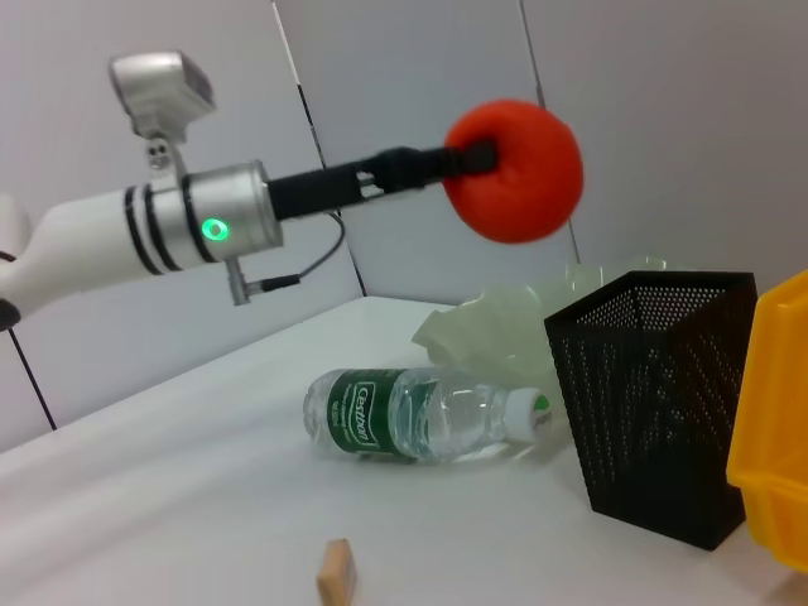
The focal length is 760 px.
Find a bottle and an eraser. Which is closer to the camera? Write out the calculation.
Bottle: pixel (433, 415), depth: about 48.0 cm
Eraser: pixel (337, 573), depth: about 37.7 cm
Compare the depths: 37.7 < 48.0
Answer: eraser
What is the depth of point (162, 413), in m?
0.787
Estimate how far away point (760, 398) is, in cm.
29.6
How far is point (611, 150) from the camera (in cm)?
60.6
